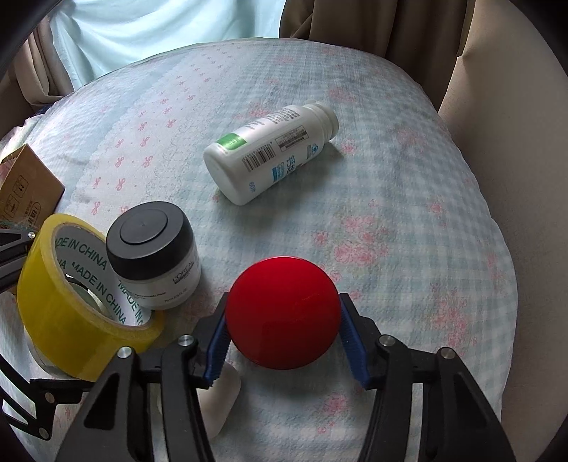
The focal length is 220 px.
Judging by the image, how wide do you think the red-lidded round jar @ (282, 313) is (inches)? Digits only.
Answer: 2.0
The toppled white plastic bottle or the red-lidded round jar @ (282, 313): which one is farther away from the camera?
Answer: toppled white plastic bottle
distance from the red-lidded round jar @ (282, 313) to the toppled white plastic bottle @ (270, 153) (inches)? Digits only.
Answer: 3.9
